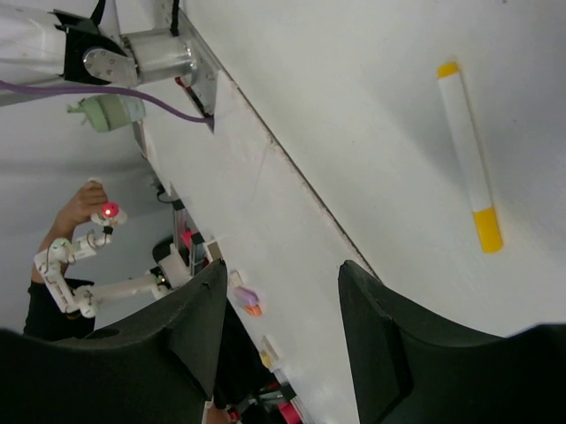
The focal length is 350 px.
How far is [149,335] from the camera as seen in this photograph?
0.07 metres

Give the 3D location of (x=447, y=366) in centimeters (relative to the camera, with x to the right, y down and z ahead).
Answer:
(2.3, 2.2, 5.0)

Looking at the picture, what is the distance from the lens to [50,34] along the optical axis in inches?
15.04

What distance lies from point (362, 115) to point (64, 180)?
1151 millimetres

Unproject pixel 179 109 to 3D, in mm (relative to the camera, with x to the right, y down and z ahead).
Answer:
(-202, -195, 636)

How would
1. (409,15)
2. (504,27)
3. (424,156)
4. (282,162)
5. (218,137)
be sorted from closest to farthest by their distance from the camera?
(504,27)
(409,15)
(424,156)
(282,162)
(218,137)

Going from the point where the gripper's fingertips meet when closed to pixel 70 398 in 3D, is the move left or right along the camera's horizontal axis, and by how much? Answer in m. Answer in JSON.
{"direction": "left", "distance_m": 0.026}

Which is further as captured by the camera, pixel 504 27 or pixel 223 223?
pixel 223 223

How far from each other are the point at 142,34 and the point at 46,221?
102.3cm

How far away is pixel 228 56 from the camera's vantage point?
42.2 cm

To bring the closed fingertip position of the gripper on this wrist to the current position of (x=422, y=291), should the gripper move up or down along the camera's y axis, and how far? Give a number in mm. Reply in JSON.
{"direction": "down", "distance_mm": 45}

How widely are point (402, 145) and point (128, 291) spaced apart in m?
0.95

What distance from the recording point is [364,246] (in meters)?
0.35

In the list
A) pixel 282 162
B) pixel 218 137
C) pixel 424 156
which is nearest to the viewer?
pixel 424 156

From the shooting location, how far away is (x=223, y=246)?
761 millimetres

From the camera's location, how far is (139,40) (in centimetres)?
45.5

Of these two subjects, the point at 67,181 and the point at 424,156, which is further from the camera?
the point at 67,181

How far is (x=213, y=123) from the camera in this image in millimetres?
532

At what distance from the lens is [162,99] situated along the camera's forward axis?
69.7 centimetres

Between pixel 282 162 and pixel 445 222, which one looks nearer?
pixel 445 222

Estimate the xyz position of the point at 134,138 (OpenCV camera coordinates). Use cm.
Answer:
(-46.6, -23.5, 104.3)

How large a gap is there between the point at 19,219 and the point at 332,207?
3.963ft

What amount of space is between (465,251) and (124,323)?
0.776 feet

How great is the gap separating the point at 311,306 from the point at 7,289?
143.9 cm

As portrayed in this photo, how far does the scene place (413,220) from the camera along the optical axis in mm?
280

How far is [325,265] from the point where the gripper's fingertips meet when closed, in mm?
276

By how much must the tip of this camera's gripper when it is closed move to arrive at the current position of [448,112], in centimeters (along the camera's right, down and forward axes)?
(10.1, -8.5, 6.4)
